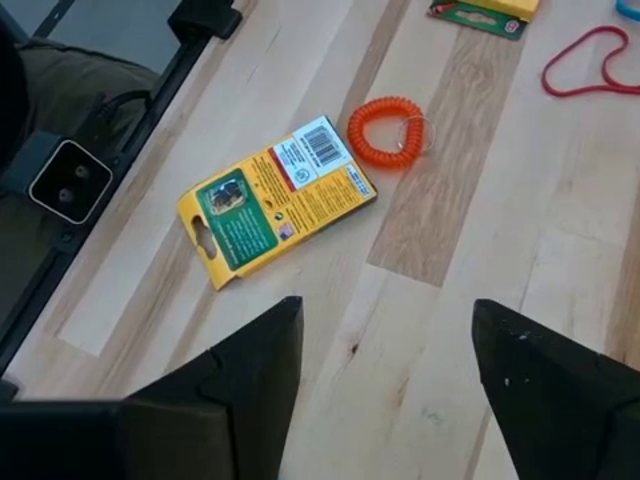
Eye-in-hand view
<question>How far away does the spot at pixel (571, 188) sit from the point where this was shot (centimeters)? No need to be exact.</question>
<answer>about 25 centimeters</answer>
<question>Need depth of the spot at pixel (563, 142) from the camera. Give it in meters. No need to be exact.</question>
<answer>about 0.26 meters</answer>
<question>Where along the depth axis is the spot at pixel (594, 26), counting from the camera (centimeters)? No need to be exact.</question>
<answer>about 28 centimeters</answer>
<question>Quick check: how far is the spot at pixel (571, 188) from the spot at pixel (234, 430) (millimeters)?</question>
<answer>about 251 millimeters</answer>
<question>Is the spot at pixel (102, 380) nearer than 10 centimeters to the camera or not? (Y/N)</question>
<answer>N</answer>
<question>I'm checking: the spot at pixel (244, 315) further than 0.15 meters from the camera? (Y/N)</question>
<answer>Y</answer>
